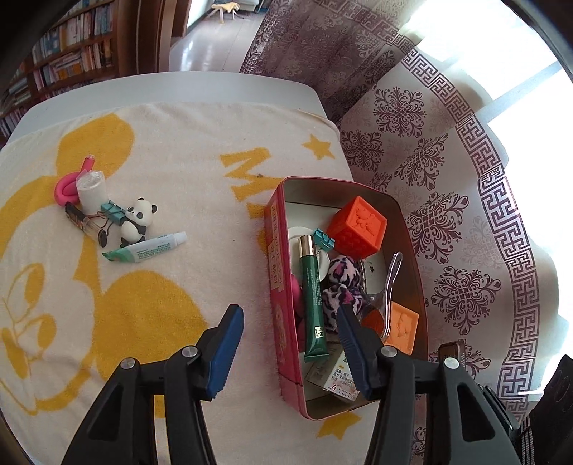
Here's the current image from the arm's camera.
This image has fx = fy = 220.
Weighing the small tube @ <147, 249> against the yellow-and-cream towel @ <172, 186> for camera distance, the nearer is the small tube.
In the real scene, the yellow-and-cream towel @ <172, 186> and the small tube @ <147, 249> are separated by 9 centimeters, point to point.
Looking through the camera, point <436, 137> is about 31 centimeters away.
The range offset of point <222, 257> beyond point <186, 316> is 3 centimeters.
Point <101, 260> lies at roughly 17 centimeters from the camera.
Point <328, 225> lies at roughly 29 centimeters from the camera.
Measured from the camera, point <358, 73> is 39 centimeters away.
